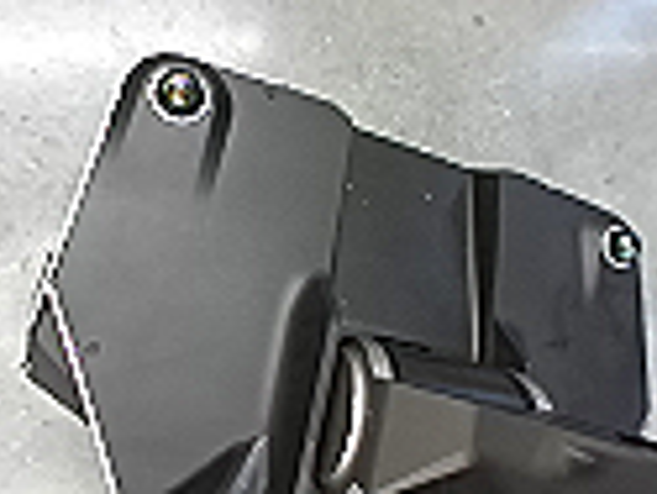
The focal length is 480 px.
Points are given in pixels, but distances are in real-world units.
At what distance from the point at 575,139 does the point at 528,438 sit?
93.2 centimetres

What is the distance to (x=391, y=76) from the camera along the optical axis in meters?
0.876

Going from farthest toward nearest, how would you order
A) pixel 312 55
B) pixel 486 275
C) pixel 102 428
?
1. pixel 312 55
2. pixel 486 275
3. pixel 102 428

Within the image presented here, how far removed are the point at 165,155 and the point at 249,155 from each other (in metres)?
0.075

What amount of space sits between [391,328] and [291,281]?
0.126 meters

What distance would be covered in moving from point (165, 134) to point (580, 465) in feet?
1.265

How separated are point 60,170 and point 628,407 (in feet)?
2.617

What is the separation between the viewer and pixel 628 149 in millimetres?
1048

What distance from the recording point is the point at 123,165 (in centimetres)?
40.5

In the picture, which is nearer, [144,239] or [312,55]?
[144,239]

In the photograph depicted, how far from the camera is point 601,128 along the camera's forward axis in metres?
1.029

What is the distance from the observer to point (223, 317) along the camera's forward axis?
400mm

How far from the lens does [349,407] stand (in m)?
0.352

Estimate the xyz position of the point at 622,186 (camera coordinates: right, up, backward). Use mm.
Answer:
(641, 132, -1035)

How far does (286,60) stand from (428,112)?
278 mm

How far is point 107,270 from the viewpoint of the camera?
383mm

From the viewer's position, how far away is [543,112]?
0.981 m

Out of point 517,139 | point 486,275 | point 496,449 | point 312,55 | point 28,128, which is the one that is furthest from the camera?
point 517,139

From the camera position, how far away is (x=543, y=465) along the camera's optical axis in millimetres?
232

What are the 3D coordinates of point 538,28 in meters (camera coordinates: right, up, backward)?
(0.442, 0.459, -1.000)

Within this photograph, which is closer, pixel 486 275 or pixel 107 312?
pixel 107 312

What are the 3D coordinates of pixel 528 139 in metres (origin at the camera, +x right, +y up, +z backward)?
(0.403, 0.218, -0.962)

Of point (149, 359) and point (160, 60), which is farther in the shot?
point (160, 60)
